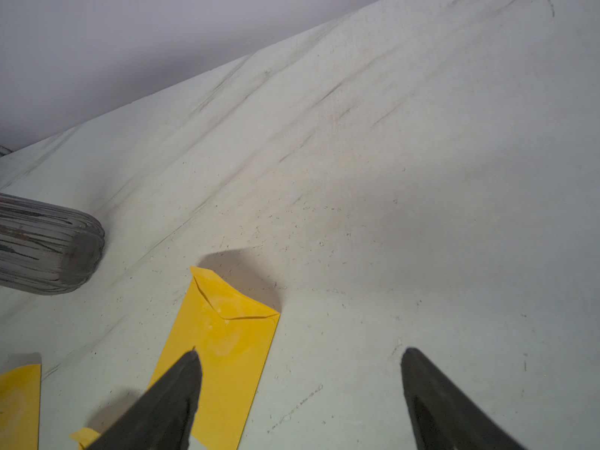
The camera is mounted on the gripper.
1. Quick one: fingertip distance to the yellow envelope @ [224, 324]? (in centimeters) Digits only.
16.1
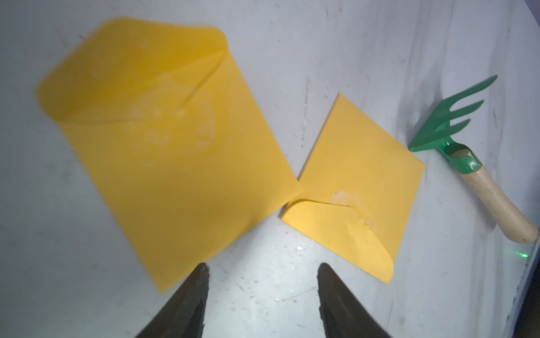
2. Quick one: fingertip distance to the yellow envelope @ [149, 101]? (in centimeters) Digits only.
11.7
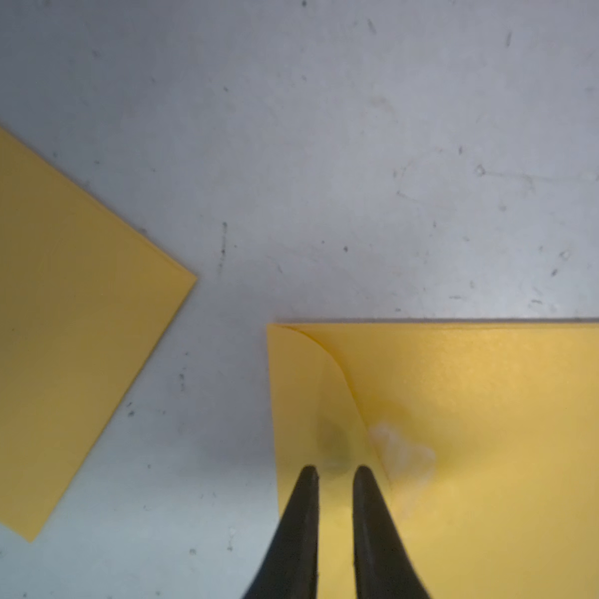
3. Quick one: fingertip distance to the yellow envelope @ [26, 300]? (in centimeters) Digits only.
10.2
